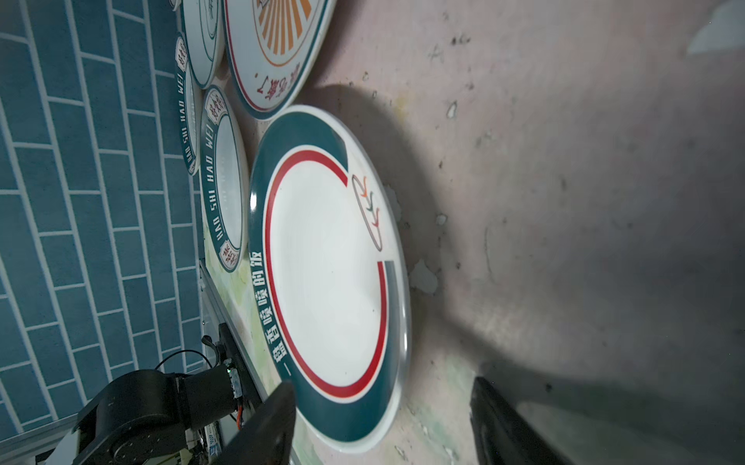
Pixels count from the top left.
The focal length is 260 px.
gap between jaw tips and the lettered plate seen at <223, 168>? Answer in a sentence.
The gap is 12.7 in.
